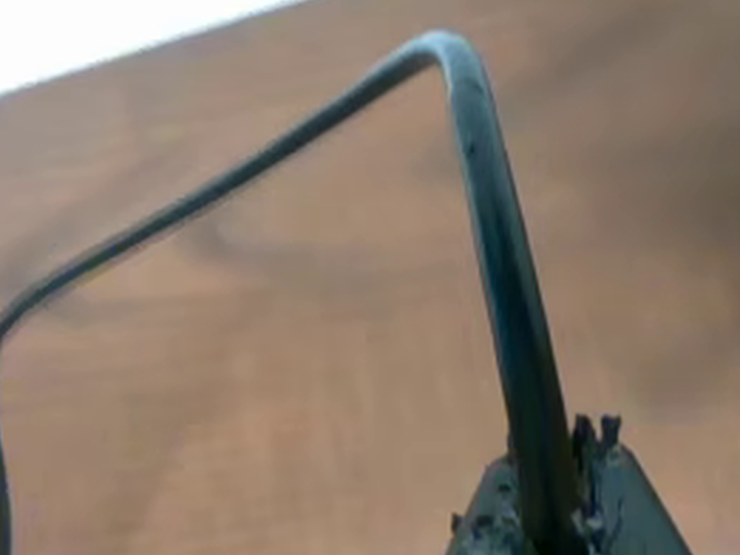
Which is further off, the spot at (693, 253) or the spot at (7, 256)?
The farther one is the spot at (7, 256).
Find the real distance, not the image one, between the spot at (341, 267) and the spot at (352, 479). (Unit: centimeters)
8.0 cm
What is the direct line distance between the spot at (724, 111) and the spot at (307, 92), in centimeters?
Somewhere around 17.4 cm.
